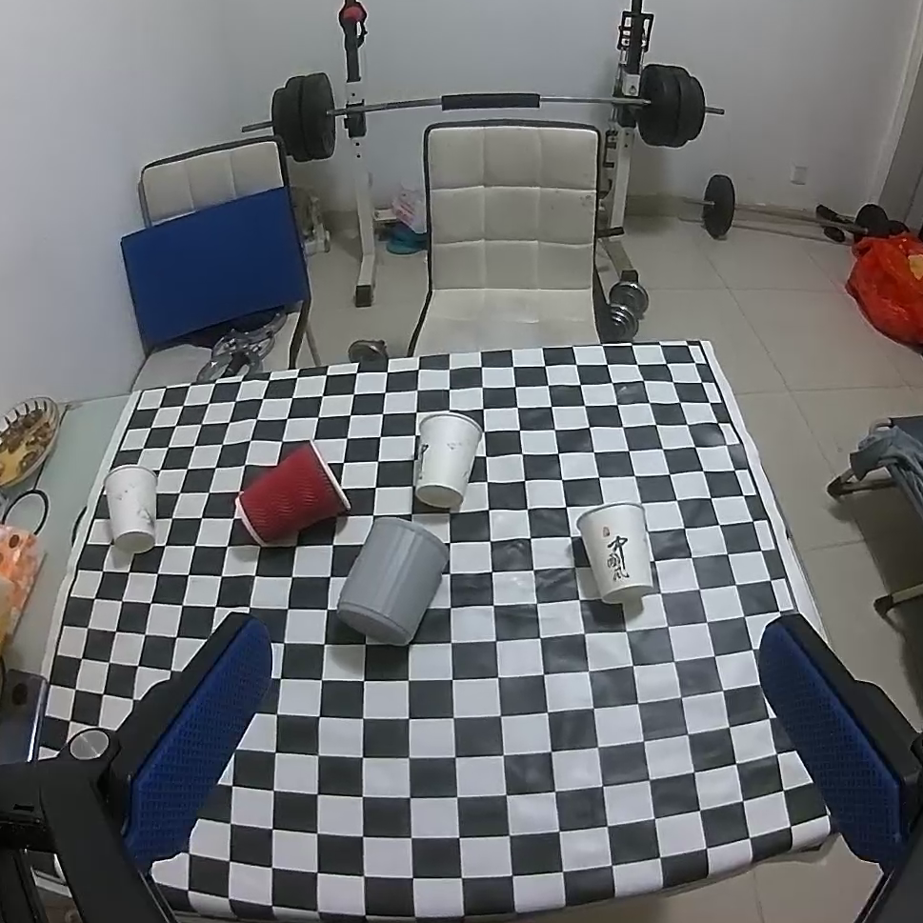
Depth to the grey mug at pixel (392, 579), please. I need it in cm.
approximately 55.5cm
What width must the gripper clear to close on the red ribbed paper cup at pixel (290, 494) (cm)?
approximately 8.5cm
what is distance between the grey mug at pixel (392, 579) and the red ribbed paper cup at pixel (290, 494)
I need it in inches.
approximately 6.7in
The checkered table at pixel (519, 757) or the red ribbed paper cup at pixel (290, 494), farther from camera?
the red ribbed paper cup
